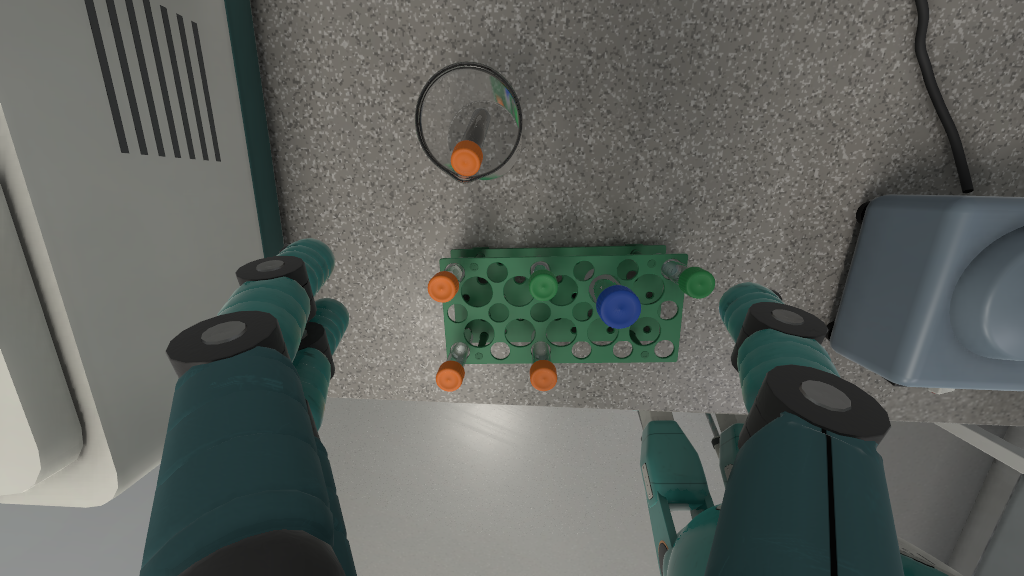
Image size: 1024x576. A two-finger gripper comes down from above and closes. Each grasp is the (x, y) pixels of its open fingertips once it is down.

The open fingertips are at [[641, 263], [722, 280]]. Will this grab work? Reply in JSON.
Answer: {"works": true}

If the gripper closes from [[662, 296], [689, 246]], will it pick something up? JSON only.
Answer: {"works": true}

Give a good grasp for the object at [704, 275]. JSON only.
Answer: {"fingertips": [[665, 297], [697, 250]]}

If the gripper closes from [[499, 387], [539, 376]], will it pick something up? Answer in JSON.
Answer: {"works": false, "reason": "finger_hits_object"}

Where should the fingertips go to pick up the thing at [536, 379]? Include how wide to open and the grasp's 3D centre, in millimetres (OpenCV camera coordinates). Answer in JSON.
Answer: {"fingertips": [[517, 361], [567, 357]], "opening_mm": 41, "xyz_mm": [25, 59, 302]}

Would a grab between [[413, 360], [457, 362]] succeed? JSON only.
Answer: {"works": false, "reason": "finger_hits_object"}

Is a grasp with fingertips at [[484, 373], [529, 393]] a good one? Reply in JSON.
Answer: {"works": false, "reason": "misses"}

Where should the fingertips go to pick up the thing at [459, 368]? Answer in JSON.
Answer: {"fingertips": [[432, 351], [479, 369]]}

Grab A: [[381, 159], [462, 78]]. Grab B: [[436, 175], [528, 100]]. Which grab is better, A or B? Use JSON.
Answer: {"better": "B", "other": "finger_hits_object"}

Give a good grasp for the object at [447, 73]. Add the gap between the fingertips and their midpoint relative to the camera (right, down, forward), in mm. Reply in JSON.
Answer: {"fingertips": [[430, 171], [520, 83]], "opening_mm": 90, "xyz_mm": [-28, -116, 265]}

